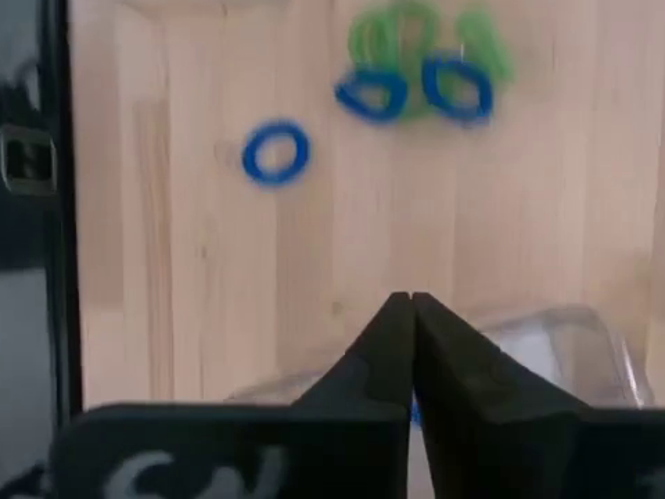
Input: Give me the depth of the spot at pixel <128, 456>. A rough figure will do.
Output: From where the picture was taken, the spot at pixel <128, 456> is about 4 cm away.
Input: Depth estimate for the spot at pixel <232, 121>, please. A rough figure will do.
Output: From the viewpoint of this photo, the spot at pixel <232, 121> is 37 cm away.
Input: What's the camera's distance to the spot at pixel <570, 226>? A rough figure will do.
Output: The spot at pixel <570, 226> appears at a camera distance of 31 cm.
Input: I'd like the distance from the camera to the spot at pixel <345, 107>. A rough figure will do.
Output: The camera sees the spot at pixel <345, 107> at a depth of 35 cm.
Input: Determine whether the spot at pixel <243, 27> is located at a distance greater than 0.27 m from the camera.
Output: Yes
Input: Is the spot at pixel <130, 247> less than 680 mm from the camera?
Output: Yes
